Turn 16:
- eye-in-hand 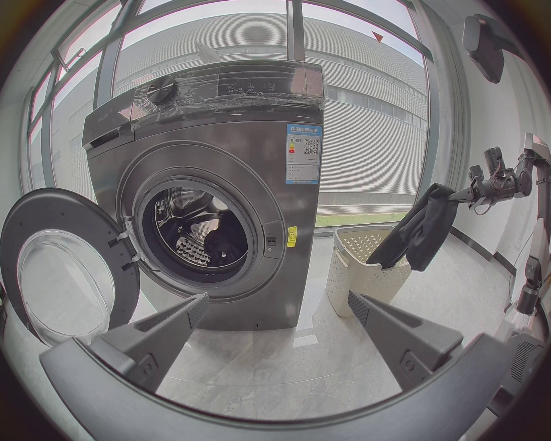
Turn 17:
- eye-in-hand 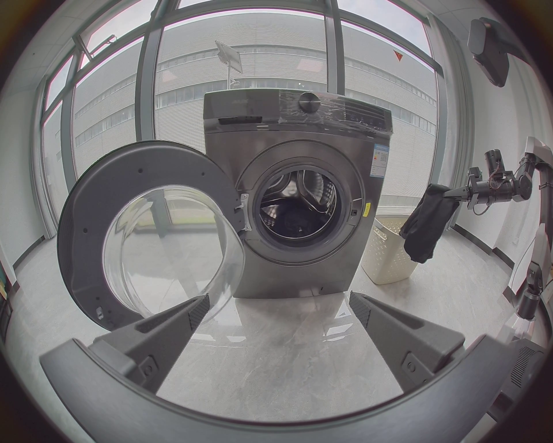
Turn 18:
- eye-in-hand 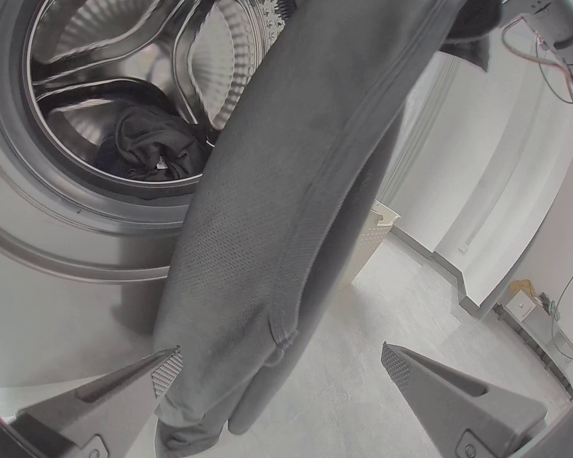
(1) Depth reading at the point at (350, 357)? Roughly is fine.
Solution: 523 millimeters
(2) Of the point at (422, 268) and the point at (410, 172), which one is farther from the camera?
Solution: The point at (410, 172)
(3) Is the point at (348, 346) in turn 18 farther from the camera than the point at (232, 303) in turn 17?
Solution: No
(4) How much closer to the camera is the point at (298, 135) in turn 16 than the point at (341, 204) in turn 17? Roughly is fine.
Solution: 241 millimeters
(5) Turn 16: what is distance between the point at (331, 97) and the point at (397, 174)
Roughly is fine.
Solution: 926 millimeters
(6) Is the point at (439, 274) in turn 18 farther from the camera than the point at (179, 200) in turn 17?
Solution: Yes
